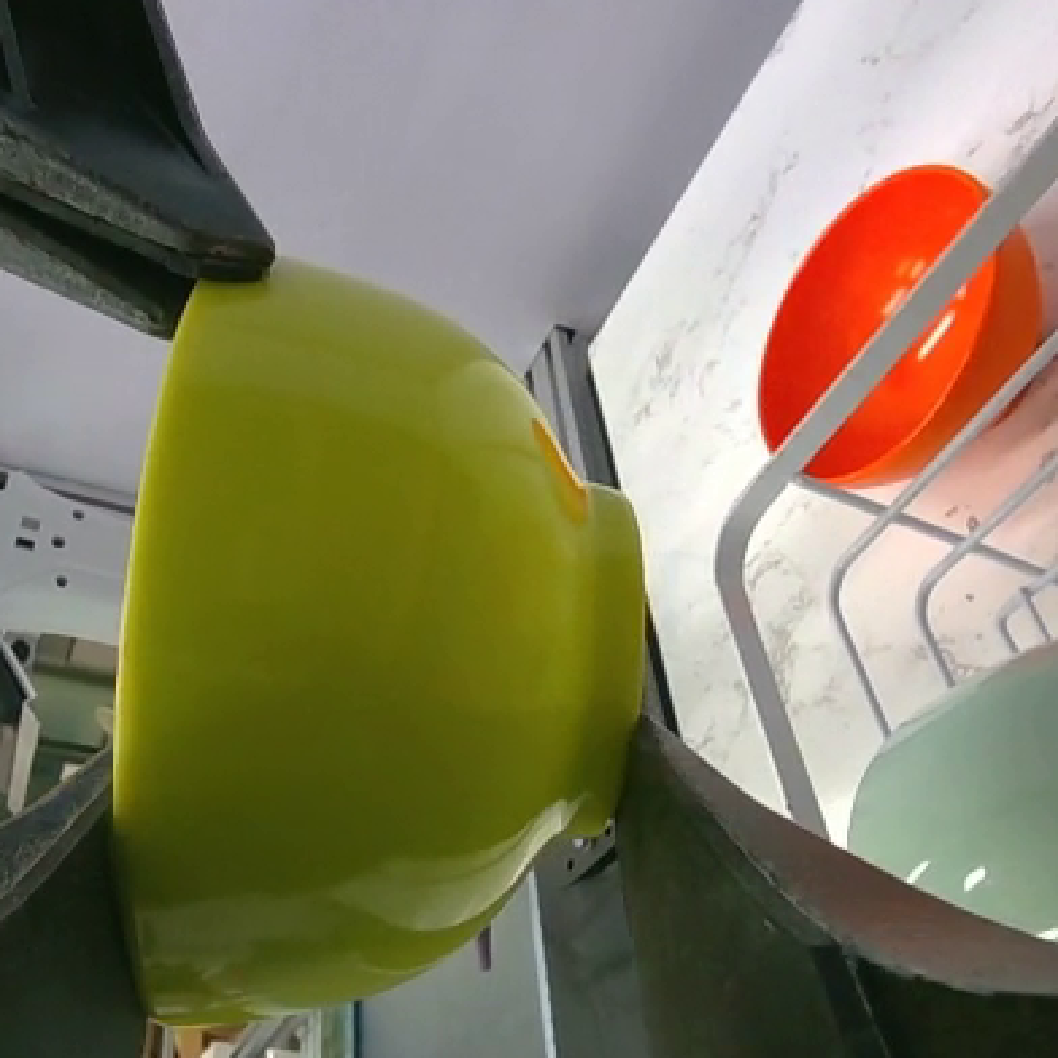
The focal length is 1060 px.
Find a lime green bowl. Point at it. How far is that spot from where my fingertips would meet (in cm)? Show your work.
Where the fingertips would meet: pixel (397, 741), depth: about 14.9 cm
Lime green bowl: pixel (381, 673), depth: about 10.7 cm
Ahead = object depth - fingertip depth = 10.7 - 14.9 = -4.2 cm
Right of the fingertips: about -0.1 cm
Down from the fingertips: about -1.3 cm
Total distance = sqrt(ahead^2 + right^2 + down^2) = sqrt((-4.2)^2 + (-0.1)^2 + (-1.3)^2) = 4.4 cm
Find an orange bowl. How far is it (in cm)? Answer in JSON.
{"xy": [892, 233], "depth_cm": 37.8}
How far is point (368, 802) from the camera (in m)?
0.106
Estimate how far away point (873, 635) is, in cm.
40.7
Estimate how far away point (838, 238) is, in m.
0.394
